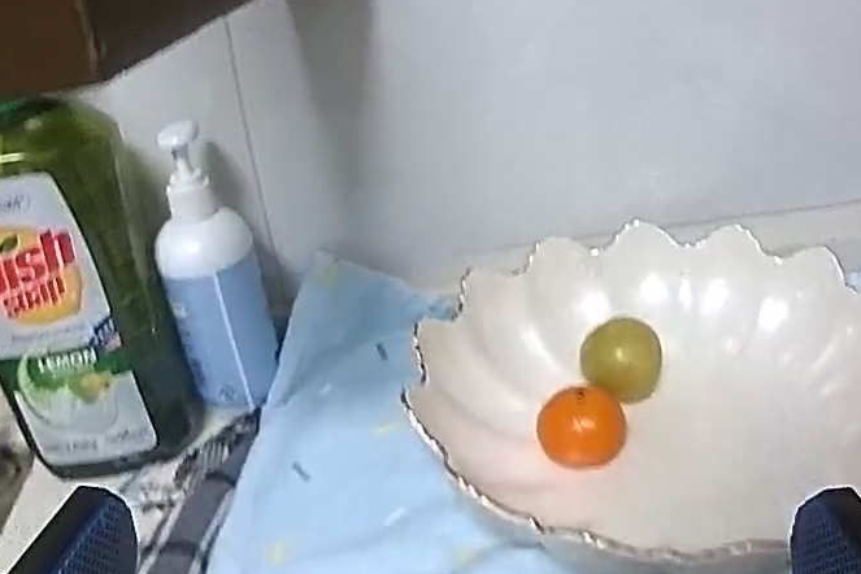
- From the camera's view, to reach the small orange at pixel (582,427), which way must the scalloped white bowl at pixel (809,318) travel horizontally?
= left
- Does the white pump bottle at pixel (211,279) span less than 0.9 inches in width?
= no
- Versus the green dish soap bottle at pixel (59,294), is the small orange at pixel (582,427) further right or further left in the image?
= right
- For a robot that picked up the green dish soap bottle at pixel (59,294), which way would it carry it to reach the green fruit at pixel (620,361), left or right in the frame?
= right
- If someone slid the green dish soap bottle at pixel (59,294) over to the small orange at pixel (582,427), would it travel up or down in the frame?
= down
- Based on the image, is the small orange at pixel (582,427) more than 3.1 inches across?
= no
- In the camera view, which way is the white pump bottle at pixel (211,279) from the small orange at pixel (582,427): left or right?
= left
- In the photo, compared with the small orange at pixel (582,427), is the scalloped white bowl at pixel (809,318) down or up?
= up
